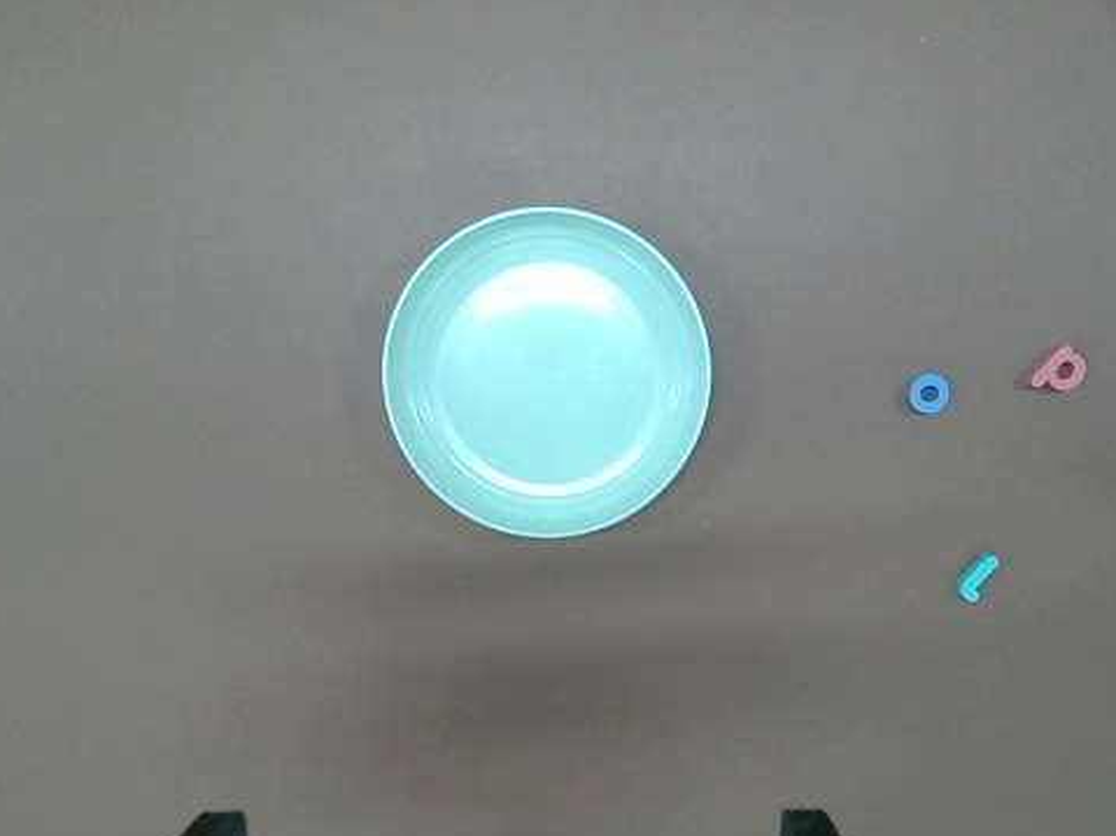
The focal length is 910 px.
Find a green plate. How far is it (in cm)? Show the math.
Pixel: (548, 350)
Endpoints: (546, 208), (546, 536)
Size in the image = 536 - 208 = 328 px
True size ≈ 19.7 cm
Depth = focal length · true size / size in the image = 910 · 19.7 / 328 = 54.7 cm
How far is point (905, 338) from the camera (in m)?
0.562
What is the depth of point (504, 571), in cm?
58.8
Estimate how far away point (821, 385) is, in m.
0.567
